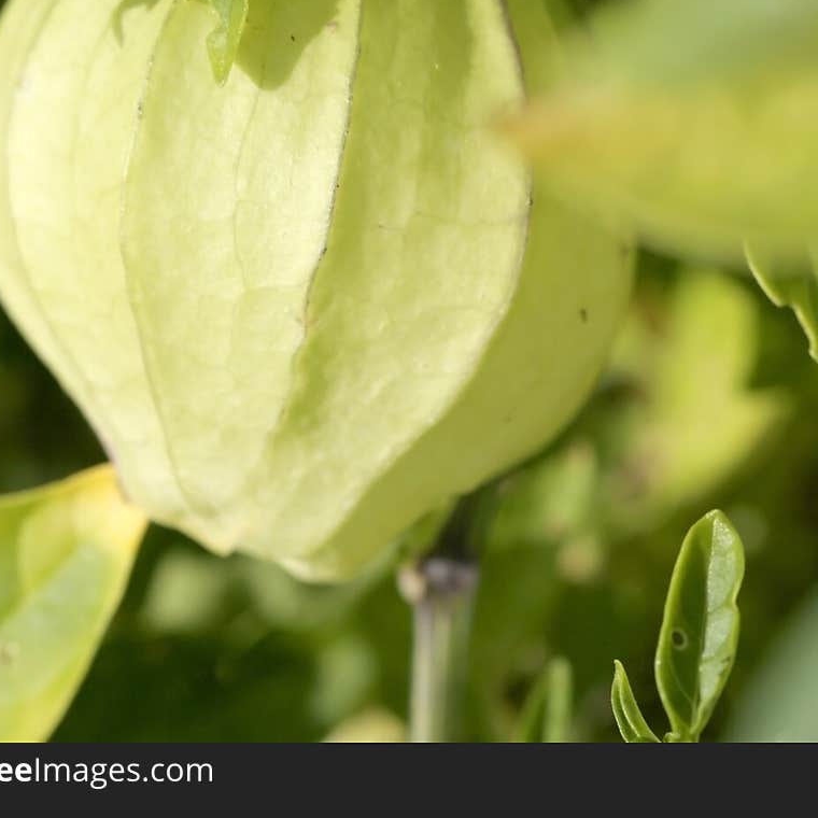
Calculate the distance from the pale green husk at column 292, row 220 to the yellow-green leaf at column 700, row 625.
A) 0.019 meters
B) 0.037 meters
B)
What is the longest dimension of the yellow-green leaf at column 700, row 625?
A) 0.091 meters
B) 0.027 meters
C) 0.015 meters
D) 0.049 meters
C)
